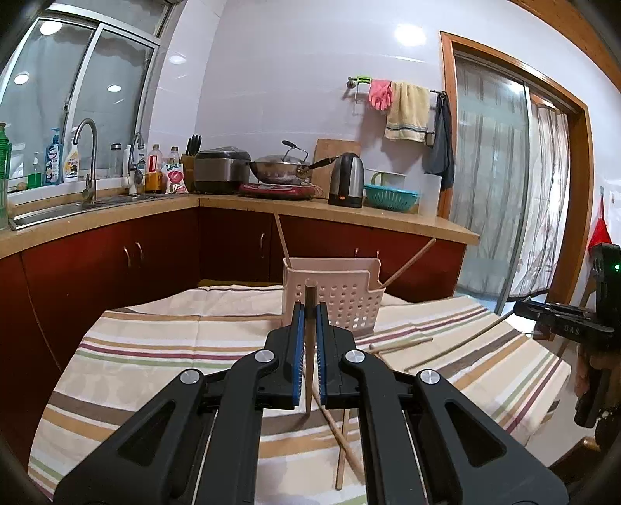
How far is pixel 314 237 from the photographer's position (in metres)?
0.859

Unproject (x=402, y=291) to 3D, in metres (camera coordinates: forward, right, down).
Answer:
(0.836, 0.339, 0.152)

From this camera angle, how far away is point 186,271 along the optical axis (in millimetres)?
919

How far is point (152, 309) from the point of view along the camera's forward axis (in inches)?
17.65

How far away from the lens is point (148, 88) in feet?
3.264

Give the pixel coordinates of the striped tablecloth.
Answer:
[155,350]

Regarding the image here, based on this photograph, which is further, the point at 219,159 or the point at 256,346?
the point at 219,159

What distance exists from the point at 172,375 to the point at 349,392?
13.31 inches

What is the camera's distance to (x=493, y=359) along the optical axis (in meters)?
0.352

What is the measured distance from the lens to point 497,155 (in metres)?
1.226

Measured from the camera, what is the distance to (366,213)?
2.739 feet

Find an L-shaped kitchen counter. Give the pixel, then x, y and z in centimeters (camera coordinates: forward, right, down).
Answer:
(349, 218), at (80.4, 13.1, -11.2)

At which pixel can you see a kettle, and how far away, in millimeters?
(347,179), 925 millimeters

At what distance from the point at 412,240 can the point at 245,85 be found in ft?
4.771

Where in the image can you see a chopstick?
(311, 289)

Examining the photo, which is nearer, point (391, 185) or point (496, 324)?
point (496, 324)

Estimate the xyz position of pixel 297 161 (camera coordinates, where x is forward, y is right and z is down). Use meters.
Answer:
(1.023, -0.063, -0.400)

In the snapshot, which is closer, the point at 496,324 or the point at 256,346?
the point at 256,346

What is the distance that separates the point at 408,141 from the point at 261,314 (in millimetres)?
1221

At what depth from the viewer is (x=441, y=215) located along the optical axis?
1.214 meters

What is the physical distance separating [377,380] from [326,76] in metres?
1.581

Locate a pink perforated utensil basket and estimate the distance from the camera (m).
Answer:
[349,299], 0.397 m
